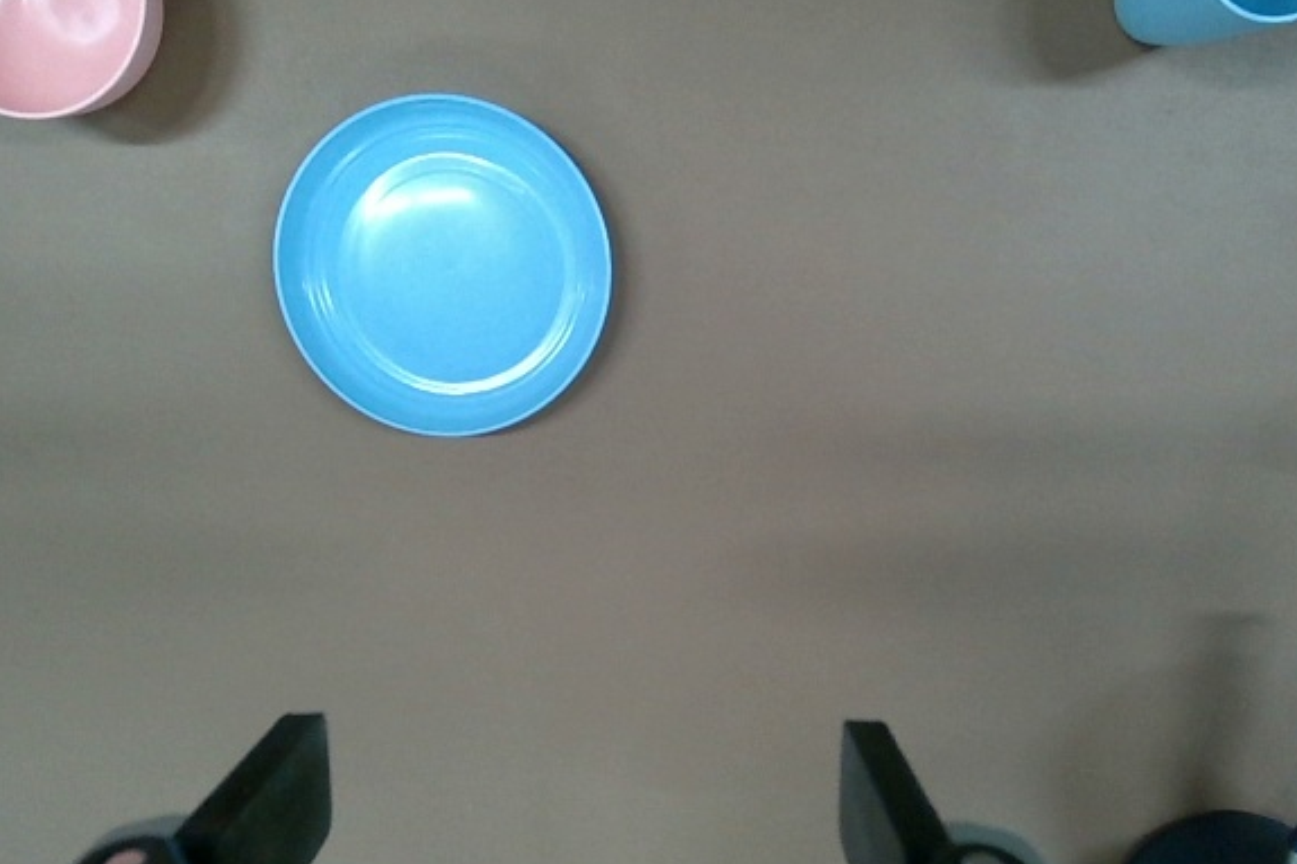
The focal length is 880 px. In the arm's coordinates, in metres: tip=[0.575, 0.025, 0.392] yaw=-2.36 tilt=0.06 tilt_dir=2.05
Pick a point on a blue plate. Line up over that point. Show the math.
Blue plate: at (443, 249)
Where the gripper would land: (638, 411)
Offset right in the picture: about -0.118 m
Offset up in the picture: about 0.101 m
Picture right, in the arm's axes = (cos(yaw), sin(yaw)) = (cos(-2.36), sin(-2.36)) = (-0.710, -0.704)
Picture up, in the arm's axes = (-sin(yaw), cos(yaw)) = (0.704, -0.710)
Move = offset right * picture right + offset up * picture up = -0.118 * (-0.710, -0.704) + 0.101 * (0.704, -0.710) = (0.155, 0.011) m
New position = tip + move = (0.575, 0.025) + (0.155, 0.011) = (0.730, 0.036) m
Distance to move = sqrt(0.155^2 + 0.011^2) = 0.155 m
Lined up before the move (within 0.02 m)? 0.155 >= 0.02, so no
